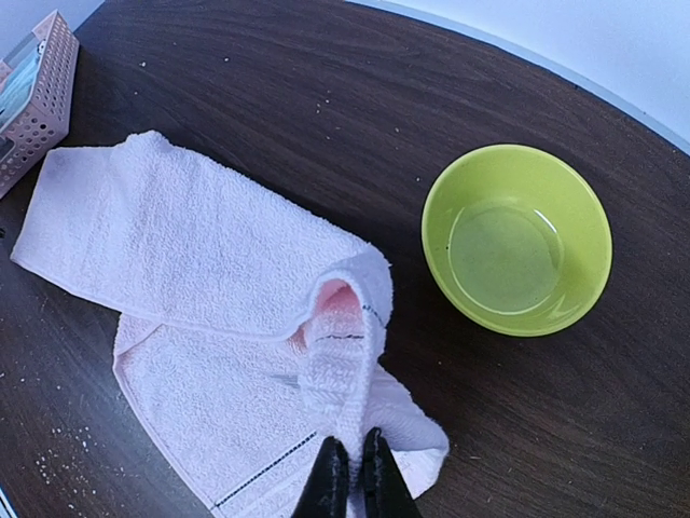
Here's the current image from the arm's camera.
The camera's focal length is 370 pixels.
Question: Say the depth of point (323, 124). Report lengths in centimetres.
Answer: About 28.7 cm.

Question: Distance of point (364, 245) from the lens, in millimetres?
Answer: 234 mm.

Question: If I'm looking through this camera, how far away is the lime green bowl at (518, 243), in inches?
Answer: 8.7 in, roughly.

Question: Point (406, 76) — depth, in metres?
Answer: 0.293 m from the camera.

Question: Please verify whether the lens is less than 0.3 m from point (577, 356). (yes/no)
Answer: yes

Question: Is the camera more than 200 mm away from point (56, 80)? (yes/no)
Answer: yes

